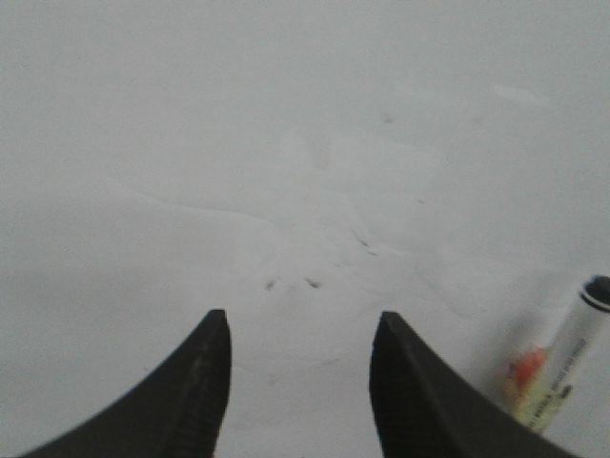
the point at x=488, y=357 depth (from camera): 222 mm.
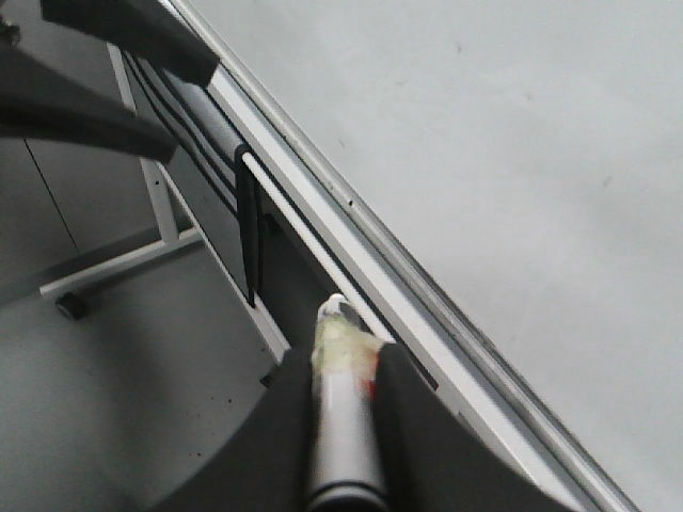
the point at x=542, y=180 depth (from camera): 202 mm.
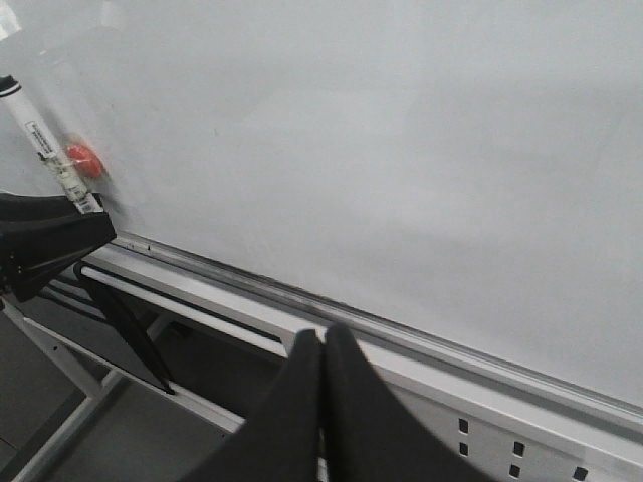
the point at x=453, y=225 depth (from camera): 222 mm.
